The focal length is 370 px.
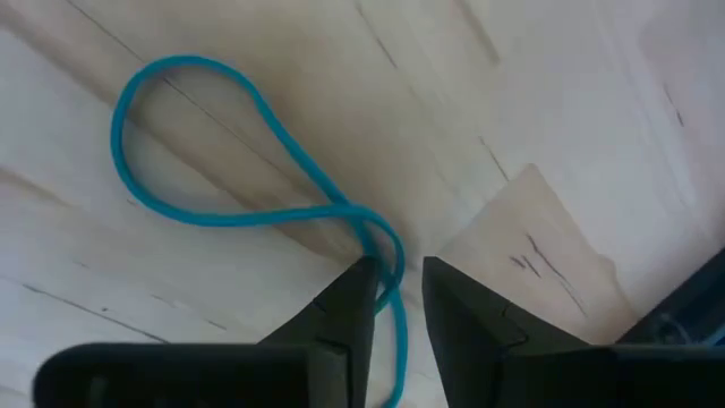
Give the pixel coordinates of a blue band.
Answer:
(227,215)

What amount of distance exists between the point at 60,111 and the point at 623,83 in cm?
13.5

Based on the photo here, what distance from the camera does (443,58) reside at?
0.280ft

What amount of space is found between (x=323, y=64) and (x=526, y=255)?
3.37 inches

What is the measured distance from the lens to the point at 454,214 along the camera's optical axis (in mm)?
104

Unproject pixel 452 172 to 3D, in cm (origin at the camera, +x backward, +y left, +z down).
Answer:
(-9.8, -2.3, -0.9)

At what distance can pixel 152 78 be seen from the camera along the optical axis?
0.07 meters

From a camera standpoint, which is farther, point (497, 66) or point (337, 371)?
point (497, 66)

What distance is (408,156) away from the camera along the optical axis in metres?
0.09

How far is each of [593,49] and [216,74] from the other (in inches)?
3.65

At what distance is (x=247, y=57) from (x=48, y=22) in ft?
0.11

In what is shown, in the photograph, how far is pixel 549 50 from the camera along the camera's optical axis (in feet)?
0.30

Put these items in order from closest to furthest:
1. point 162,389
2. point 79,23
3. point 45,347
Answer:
point 162,389, point 79,23, point 45,347

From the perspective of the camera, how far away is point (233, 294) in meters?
0.10

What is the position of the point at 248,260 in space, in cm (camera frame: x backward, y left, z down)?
(-9.2, 2.9, 1.3)

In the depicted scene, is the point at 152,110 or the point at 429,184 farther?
the point at 429,184

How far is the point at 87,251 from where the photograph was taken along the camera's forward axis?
81mm

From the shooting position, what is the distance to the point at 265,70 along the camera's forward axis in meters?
0.08
